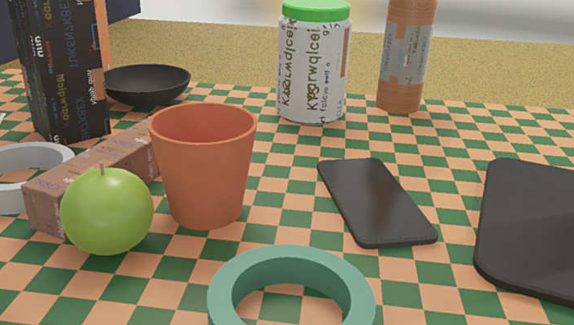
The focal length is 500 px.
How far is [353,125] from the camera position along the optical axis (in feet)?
2.07

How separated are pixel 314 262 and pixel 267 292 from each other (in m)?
0.04

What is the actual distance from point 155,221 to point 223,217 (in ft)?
0.20

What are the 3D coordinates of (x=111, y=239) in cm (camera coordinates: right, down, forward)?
(-12.5, 5.4, 35.4)

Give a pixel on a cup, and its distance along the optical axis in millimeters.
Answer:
[203, 167], 379 millimeters

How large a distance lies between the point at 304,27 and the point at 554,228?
32.2 centimetres

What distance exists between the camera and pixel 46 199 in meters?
0.38

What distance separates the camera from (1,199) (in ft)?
1.37

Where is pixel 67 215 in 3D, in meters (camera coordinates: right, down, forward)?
(-0.156, 0.037, 0.352)

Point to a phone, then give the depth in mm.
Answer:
[375, 204], 450 mm

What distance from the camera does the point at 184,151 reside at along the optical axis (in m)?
0.37

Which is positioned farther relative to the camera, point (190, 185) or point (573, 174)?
point (573, 174)

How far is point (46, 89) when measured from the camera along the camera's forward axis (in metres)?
0.51

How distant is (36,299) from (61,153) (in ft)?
0.59

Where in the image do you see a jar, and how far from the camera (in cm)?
(312,60), 58.2 cm

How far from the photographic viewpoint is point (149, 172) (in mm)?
478

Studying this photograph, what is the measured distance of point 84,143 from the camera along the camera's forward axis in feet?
1.82

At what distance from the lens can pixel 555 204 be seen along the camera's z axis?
18.12 inches
